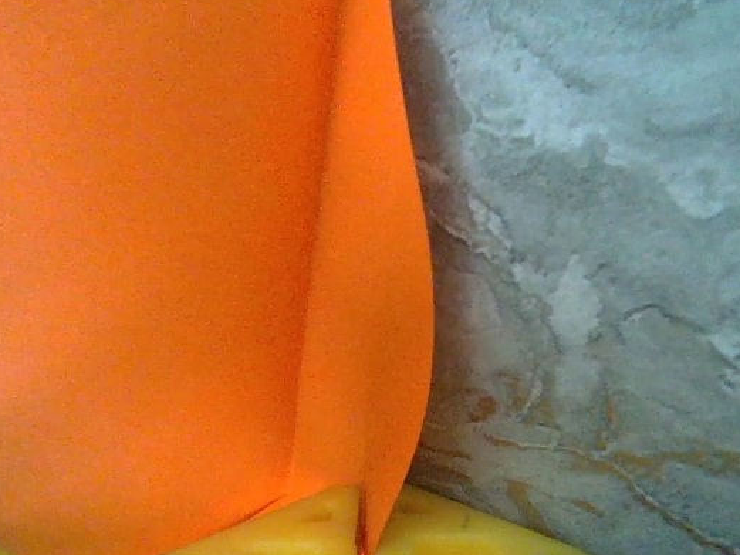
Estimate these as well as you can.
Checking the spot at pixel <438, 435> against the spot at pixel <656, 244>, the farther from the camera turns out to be the spot at pixel <438, 435>.
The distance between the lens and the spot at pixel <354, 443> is 3.3 in.
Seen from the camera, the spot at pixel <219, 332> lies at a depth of 3.3 in.
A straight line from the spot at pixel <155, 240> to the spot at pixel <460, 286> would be 1.7 in long.
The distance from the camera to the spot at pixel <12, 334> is 3.1 in.
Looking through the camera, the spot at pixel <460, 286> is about 2.8 in away.
